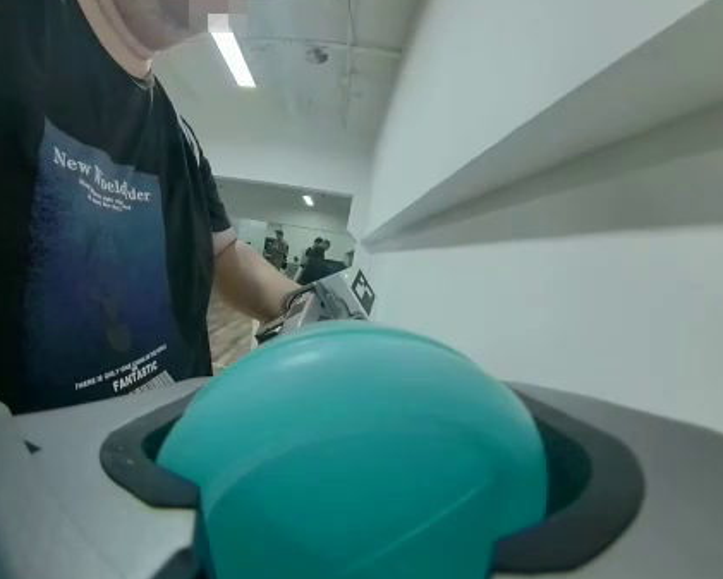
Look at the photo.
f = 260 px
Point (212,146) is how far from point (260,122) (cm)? Somewhere around 76.7 centimeters.
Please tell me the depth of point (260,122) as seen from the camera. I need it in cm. Estimated at 299.2 centimeters.
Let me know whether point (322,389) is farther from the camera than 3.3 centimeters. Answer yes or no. Yes
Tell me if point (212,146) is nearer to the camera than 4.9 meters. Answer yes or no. Yes
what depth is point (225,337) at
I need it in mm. Roughly 3282 millimeters.
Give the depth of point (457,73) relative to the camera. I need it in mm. 551 millimeters from the camera.
